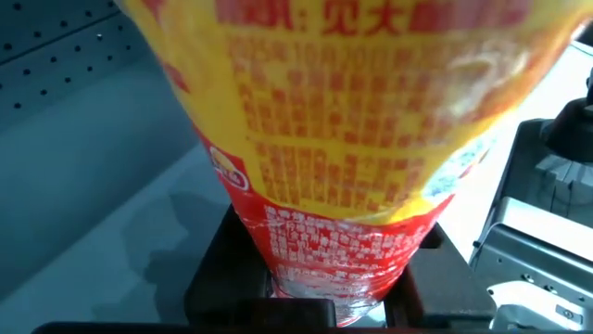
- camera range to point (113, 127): 29 centimeters
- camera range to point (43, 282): 21 centimeters
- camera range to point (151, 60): 36 centimeters
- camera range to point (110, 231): 24 centimeters
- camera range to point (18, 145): 27 centimeters
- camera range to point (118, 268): 22 centimeters
